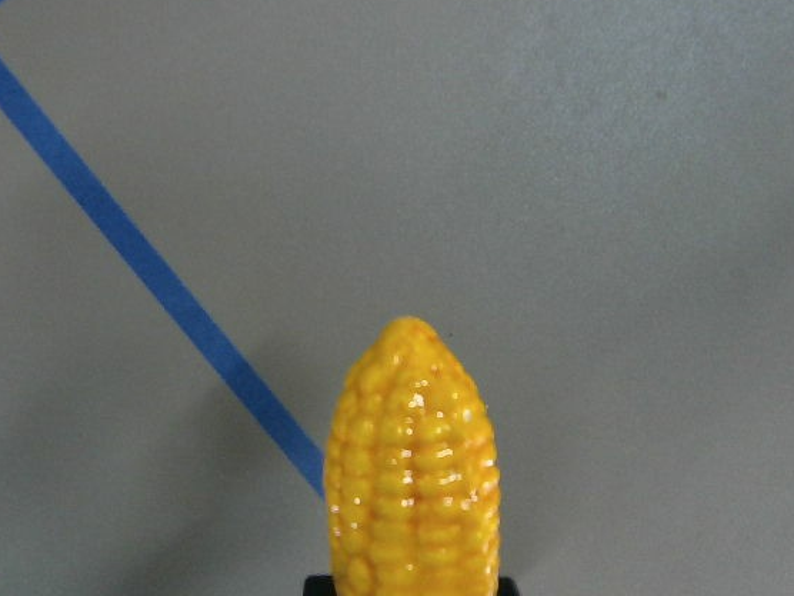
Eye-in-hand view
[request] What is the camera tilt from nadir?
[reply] 10°
